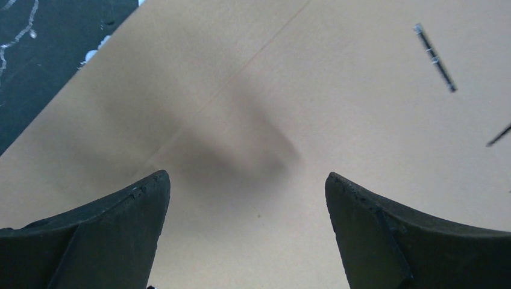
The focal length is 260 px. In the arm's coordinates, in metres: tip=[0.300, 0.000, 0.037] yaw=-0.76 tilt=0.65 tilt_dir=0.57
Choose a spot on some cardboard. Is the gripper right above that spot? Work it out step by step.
Cardboard: at (252, 96)
Going straight down, the gripper lands at: (240, 165)
Error right in the picture ≈ 0.007 m
Error up in the picture ≈ 0.044 m
Picture right, in the arm's axes = (cos(yaw), sin(yaw)) = (cos(-0.76), sin(-0.76)) = (0.725, -0.689)
Picture up, in the arm's axes = (-sin(yaw), cos(yaw)) = (0.689, 0.725)
Move = error right × picture right + error up × picture up = 0.007 × (0.725, -0.689) + 0.044 × (0.689, 0.725) = (0.035, 0.027) m
Goal = tip + move = (0.300, 0.000) + (0.035, 0.027) = (0.335, 0.027) m
Distance to move = √(0.035² + 0.027²) = 0.044 m
Lined up (within 0.02 m)? 0.044 ≥ 0.02, so no
